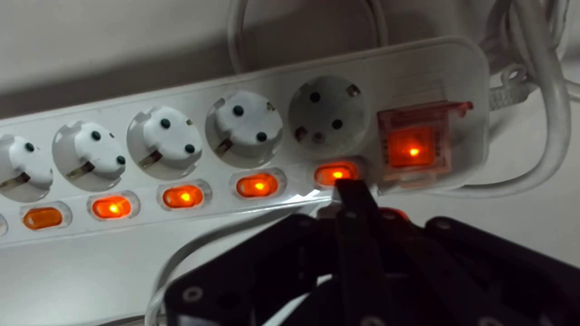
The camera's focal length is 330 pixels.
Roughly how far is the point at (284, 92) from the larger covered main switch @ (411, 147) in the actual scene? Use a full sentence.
The distance separating the point at (284, 92) and the larger covered main switch @ (411, 147) is roughly 6.8 cm.

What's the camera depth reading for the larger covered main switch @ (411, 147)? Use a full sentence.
The larger covered main switch @ (411, 147) sits 16.4 cm from the camera.

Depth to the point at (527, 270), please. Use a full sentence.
From where the picture was taken, the point at (527, 270) is about 9.8 cm away.

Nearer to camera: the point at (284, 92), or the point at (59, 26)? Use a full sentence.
Out of the point at (284, 92) and the point at (59, 26), closest to the camera is the point at (284, 92).

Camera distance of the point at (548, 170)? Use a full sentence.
In camera coordinates, the point at (548, 170) has a depth of 16.1 cm.

